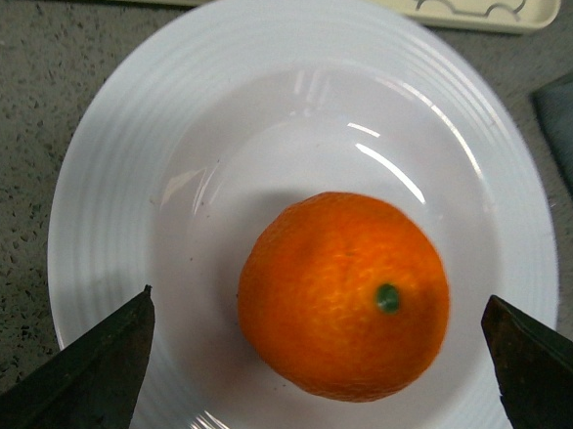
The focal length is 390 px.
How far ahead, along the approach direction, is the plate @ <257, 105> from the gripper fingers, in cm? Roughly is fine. about 9 cm
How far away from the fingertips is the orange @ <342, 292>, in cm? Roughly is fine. about 1 cm
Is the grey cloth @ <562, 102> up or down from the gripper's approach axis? up
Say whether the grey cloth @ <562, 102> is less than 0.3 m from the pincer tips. yes
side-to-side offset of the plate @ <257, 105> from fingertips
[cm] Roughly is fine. left: 2 cm
